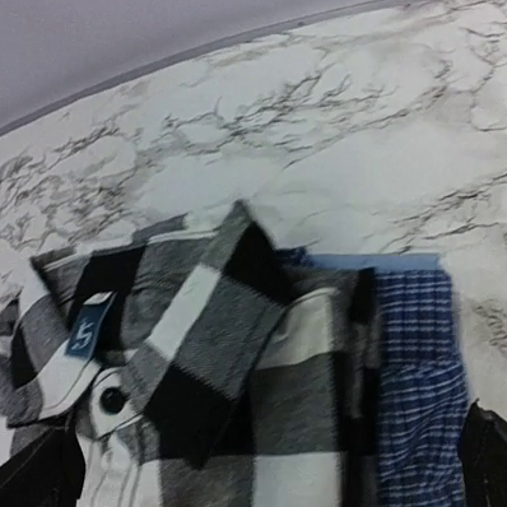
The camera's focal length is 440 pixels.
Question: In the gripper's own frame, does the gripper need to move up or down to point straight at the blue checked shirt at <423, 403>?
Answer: In the gripper frame, pointing straight at the blue checked shirt at <423, 403> requires the gripper to move down.

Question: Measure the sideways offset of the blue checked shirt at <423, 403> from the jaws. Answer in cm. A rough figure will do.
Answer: Roughly 7cm to the right for the blue checked shirt at <423, 403>.

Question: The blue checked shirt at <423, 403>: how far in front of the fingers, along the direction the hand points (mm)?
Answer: 52mm or so.

